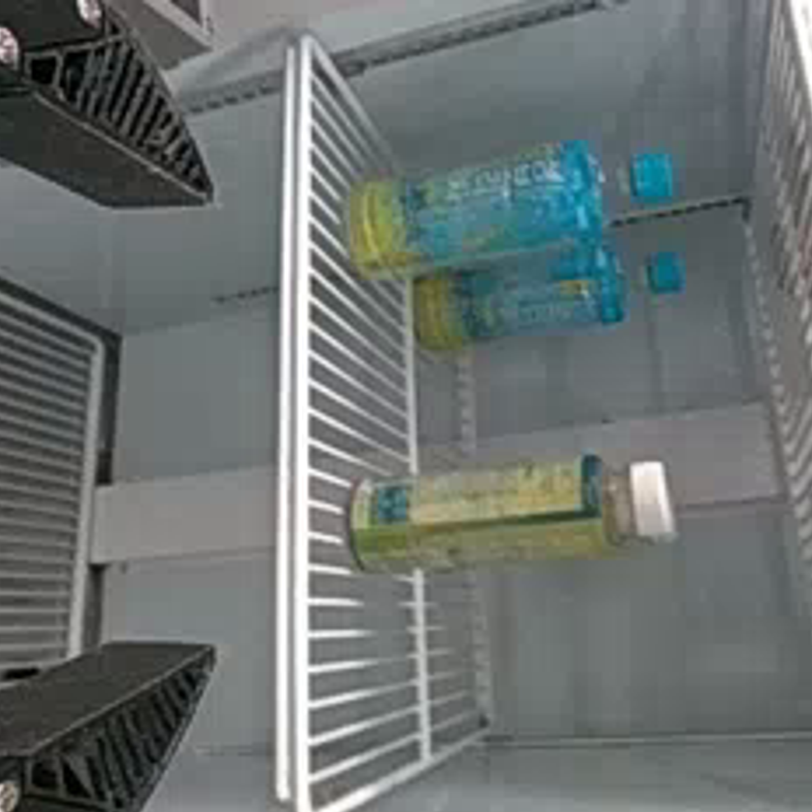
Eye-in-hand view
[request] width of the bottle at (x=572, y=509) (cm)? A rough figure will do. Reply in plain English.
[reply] About 5 cm, judging by the image.
